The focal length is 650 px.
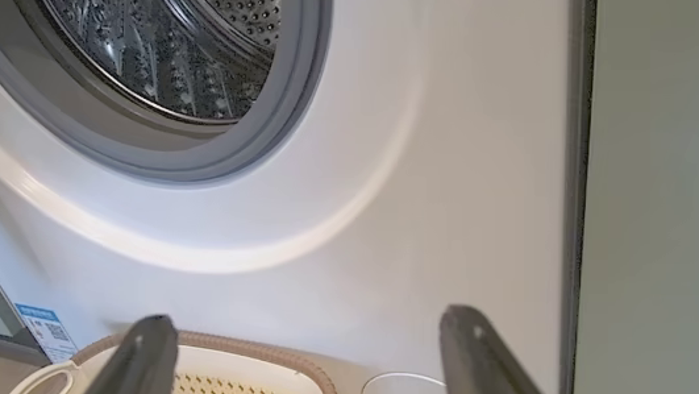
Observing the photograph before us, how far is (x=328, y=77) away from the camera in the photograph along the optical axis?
414 millimetres

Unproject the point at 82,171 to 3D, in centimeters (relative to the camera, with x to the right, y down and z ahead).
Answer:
(-23.4, -2.2, 55.4)

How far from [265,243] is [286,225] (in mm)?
30

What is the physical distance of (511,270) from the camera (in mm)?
426

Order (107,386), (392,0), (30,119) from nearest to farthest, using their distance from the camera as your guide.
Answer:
(107,386)
(392,0)
(30,119)

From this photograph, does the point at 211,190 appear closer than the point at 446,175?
No

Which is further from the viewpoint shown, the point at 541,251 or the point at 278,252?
the point at 278,252

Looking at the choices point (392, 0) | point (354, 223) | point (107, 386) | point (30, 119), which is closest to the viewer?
point (107, 386)

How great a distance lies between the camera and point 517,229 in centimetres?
40.5

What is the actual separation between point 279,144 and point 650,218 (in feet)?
0.795

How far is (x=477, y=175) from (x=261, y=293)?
0.226 metres

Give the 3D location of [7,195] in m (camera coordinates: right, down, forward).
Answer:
(-0.321, -0.001, 0.585)

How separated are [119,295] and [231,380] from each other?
139 millimetres

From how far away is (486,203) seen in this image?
402 millimetres

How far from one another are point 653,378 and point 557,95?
0.217 meters

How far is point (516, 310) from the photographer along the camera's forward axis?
442 millimetres

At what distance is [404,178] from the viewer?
16.27 inches

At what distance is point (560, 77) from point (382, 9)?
0.105 m

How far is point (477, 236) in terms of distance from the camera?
16.48 inches

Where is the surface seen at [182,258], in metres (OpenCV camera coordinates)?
(-0.147, 0.055, 0.556)

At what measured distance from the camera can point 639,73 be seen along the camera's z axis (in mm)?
330

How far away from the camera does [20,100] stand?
526mm

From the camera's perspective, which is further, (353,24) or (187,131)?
(187,131)
